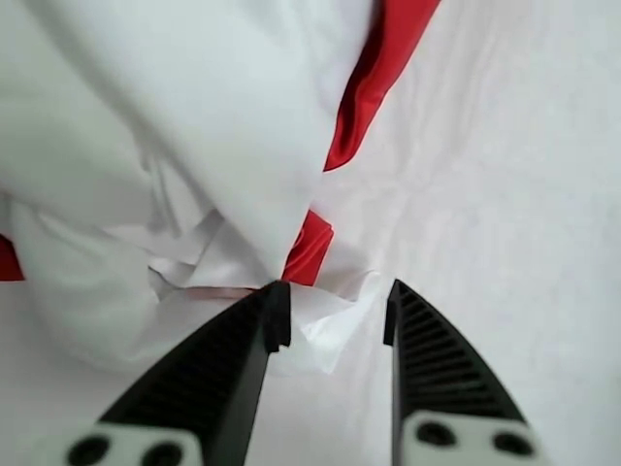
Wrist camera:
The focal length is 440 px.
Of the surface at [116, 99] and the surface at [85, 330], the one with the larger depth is the surface at [85, 330].
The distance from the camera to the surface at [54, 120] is 90 millimetres.
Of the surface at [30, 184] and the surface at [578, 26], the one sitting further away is the surface at [578, 26].
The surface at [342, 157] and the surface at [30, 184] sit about 82 millimetres from each other.
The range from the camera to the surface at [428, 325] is 109 millimetres.
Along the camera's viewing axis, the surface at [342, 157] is 136 millimetres out.
